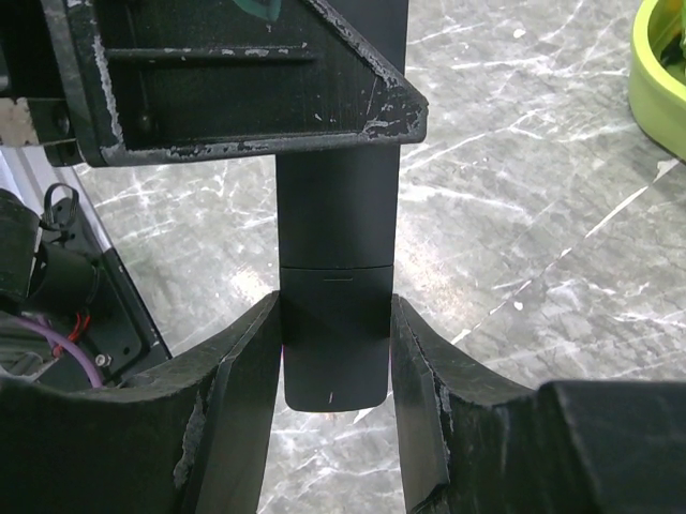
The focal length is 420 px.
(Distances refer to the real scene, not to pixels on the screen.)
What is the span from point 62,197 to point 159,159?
17.17 inches

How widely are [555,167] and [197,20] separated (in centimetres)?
32.0

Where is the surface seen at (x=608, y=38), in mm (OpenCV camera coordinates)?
(229, -193, 371)

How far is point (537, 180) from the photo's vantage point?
0.347 m

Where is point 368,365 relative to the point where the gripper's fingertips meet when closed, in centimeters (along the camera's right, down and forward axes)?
(1.1, 2.1, 0.2)

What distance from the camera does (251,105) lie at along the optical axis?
110 mm

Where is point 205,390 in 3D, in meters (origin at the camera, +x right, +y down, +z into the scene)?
(-0.025, 0.024, 0.073)

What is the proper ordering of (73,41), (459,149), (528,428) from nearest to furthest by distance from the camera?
1. (528,428)
2. (73,41)
3. (459,149)

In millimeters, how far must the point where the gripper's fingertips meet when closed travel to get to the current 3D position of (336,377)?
26

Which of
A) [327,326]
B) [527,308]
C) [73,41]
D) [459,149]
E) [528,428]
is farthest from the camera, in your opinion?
[459,149]

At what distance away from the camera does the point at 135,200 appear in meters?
0.429

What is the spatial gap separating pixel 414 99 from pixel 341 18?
0.093 feet

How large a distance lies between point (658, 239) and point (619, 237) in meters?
0.027

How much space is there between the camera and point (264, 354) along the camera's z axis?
10.3 centimetres

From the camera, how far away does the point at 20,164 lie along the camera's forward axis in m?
0.475

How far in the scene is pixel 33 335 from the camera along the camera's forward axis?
1.243ft

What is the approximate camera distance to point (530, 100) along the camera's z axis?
369 millimetres

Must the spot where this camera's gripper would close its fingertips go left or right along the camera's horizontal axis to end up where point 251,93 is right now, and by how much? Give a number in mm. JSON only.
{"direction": "left", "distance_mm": 20}

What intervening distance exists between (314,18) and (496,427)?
105 millimetres

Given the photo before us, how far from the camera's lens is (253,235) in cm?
38.8

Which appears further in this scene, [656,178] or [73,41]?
[656,178]

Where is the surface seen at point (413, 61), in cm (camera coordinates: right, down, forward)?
(6.0, -18.7, 40.7)

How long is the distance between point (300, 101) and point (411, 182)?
267mm

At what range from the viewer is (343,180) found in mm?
128

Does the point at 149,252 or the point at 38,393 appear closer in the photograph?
the point at 38,393

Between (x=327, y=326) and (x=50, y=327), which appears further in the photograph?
(x=50, y=327)

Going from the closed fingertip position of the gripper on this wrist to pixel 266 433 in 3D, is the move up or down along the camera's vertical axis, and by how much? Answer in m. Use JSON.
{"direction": "down", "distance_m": 0.028}
